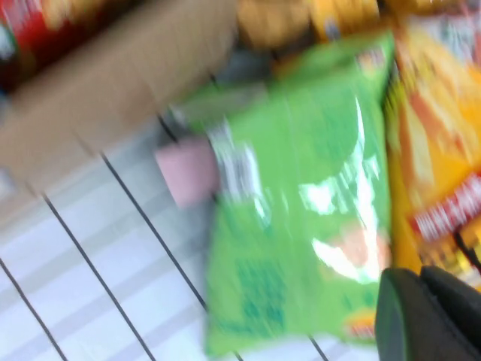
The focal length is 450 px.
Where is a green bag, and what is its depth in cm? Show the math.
Pixel: (299, 251)
Edges: (221, 193), (389, 195)
Apparent size = sqrt((389 - 221)**2 + (195 - 193)**2) = 168 px
Actual size ~ 9.3 cm
Distance from the camera = focal length * actual size / apparent size = 450 * 9.3 / 168 = 24.9 cm
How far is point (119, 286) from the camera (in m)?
0.308
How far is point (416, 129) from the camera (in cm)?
24.0
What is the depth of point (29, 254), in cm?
30.7
